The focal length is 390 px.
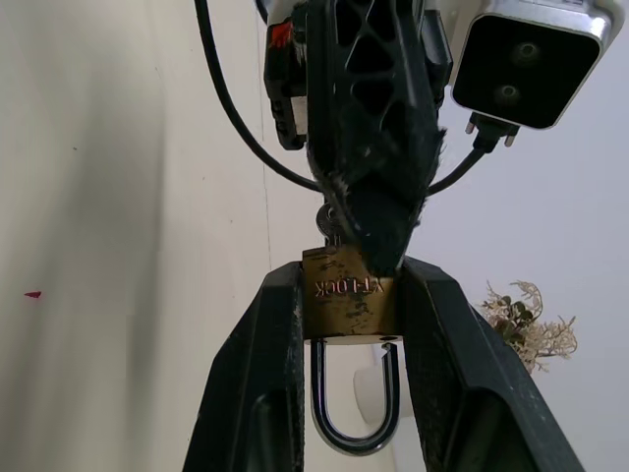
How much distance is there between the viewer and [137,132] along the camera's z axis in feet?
0.817

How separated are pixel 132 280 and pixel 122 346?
0.037 meters

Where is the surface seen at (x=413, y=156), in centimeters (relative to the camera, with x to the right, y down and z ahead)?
(1.9, -1.4, 7.1)

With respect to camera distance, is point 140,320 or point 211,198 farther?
point 211,198

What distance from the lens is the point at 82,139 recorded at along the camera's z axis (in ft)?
0.666

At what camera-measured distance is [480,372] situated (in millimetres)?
60

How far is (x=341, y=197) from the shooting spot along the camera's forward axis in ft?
0.255

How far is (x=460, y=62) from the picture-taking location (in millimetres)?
135

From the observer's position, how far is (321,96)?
7.8 cm

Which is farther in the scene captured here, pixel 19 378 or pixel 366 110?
pixel 19 378

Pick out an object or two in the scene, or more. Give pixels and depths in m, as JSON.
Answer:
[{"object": "small rectangular brass padlock", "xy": [349, 305], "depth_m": 0.090}]

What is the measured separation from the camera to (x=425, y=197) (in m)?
0.076

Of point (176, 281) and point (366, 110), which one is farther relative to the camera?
point (176, 281)

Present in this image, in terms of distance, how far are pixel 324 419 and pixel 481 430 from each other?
0.052 m

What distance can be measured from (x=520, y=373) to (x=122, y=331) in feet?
0.601

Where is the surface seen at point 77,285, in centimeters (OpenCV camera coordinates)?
(-10.5, 2.2, 17.3)

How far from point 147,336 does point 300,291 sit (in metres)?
0.155

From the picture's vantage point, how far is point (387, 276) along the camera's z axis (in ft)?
0.290
